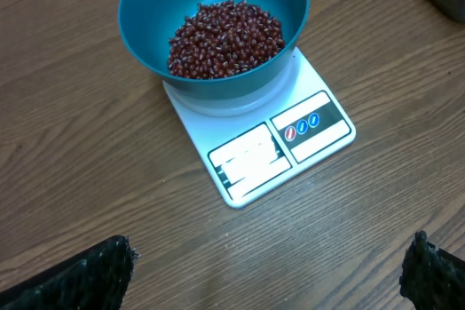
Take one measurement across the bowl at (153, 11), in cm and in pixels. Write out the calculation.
Physical size ≈ 14.0 cm
Edge pixels: (125, 44), (295, 44)
Size in pixels = 295 − 125 = 170 px
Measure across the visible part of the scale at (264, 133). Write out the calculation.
Physical size ≈ 14.9 cm
Edge pixels: (197, 148), (319, 78)
Size in pixels = √((319 − 197)² + (148 − 78)²) = 141 px
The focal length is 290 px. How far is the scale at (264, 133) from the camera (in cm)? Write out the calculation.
Distance from the camera = focal length × physical size ÷ size in pixels = 290 × 14.9 ÷ 141 = 30.6 cm
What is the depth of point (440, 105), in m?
0.32
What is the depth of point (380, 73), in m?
0.34
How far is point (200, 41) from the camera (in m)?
0.29
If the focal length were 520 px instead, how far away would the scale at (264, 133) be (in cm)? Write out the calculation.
Distance from the camera = focal length × physical size ÷ size in pixels = 520 × 14.9 ÷ 141 = 55.0 cm
